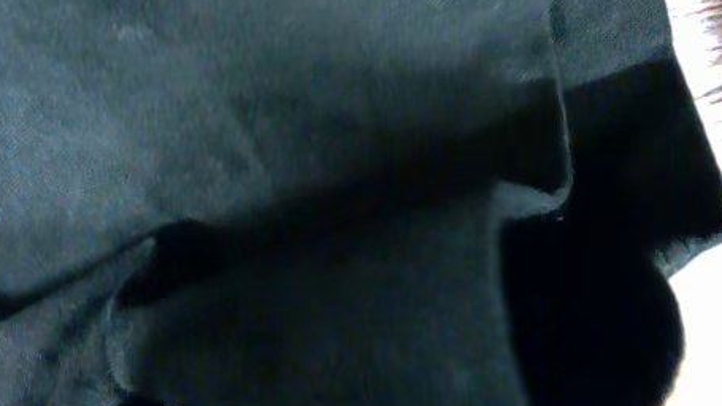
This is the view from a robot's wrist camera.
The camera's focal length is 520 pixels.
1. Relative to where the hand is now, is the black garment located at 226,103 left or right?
Left, no doubt.
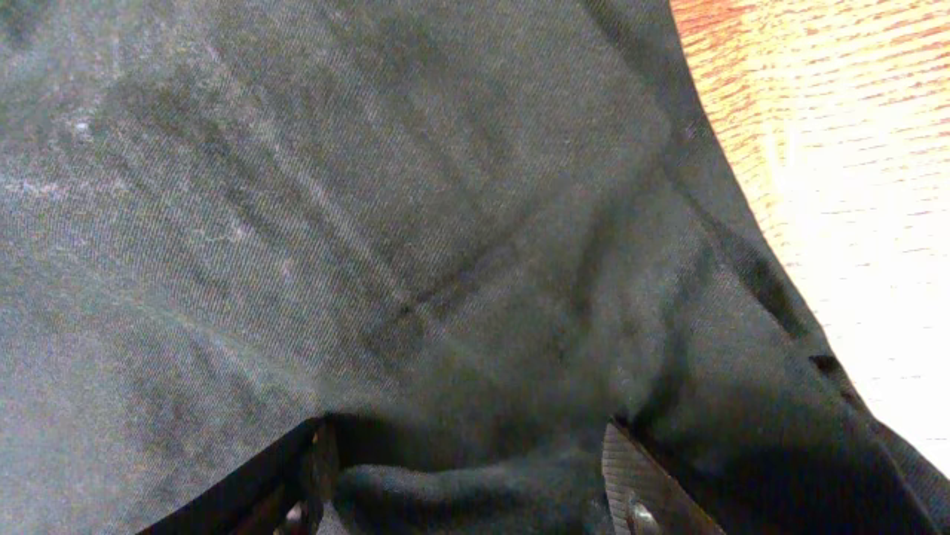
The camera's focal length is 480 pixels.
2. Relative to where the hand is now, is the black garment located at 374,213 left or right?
Left, no doubt.
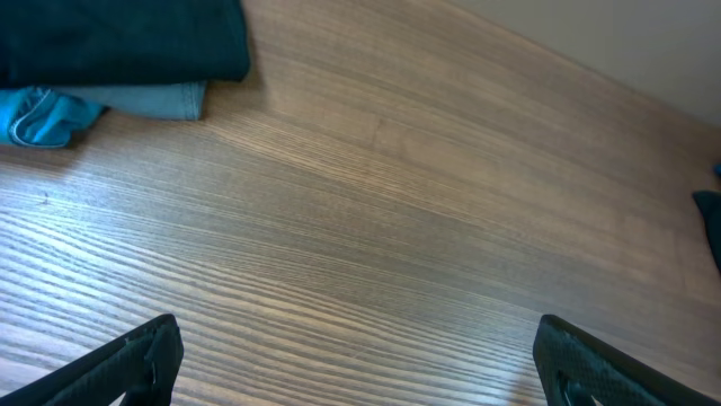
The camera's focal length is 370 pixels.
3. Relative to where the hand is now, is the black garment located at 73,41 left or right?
Left, no doubt.
